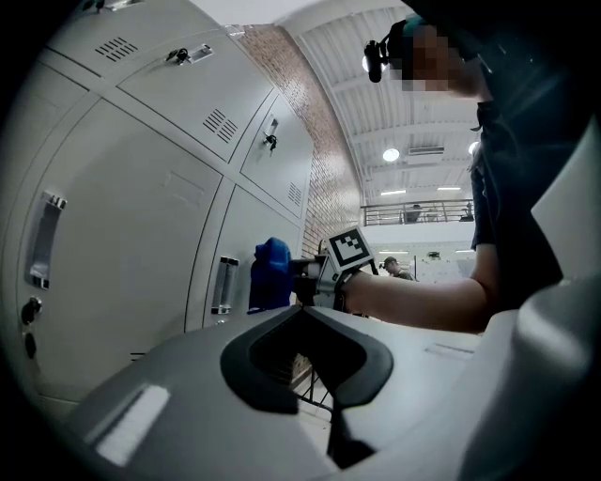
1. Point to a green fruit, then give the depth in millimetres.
This image doesn't seem to have a green fruit in it.
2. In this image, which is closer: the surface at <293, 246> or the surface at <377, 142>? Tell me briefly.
The closer one is the surface at <293, 246>.
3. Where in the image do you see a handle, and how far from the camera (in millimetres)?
<224, 285>, 234mm
